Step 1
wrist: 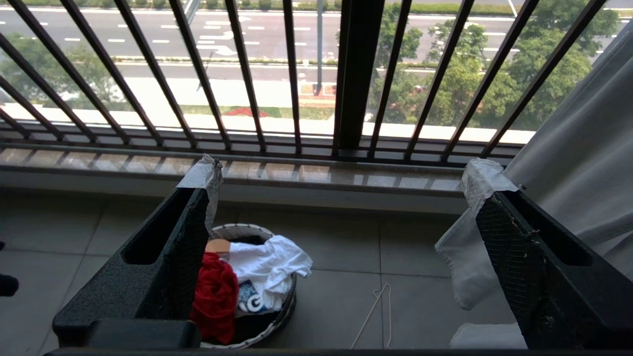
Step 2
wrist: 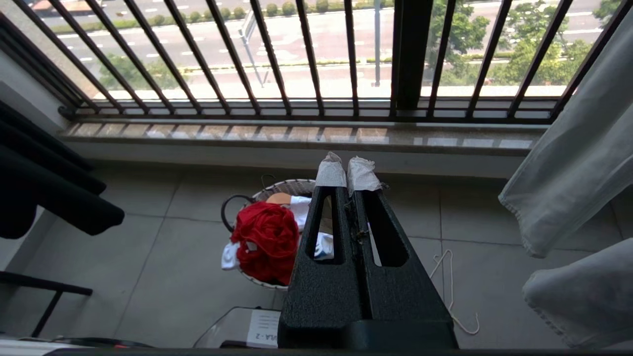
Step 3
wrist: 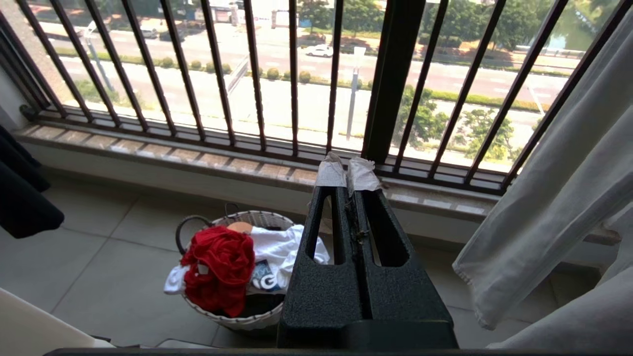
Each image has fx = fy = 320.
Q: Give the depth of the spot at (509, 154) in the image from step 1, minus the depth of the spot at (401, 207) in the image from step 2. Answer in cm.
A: -20.1 centimeters
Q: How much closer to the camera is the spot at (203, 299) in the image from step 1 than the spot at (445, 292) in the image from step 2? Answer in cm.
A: 30.7 centimeters
